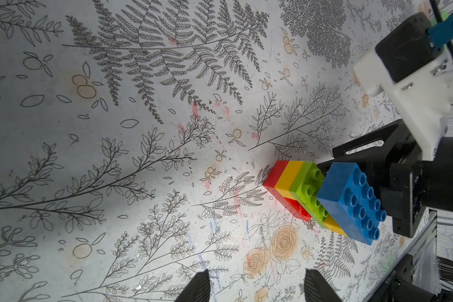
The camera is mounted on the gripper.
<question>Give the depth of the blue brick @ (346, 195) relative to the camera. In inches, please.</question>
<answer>5.1</answer>
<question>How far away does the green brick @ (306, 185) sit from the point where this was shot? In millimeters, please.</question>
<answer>160</answer>
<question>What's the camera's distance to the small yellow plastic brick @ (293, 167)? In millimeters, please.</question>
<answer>179</answer>
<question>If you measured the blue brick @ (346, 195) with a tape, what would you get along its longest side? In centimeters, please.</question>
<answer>6.1</answer>
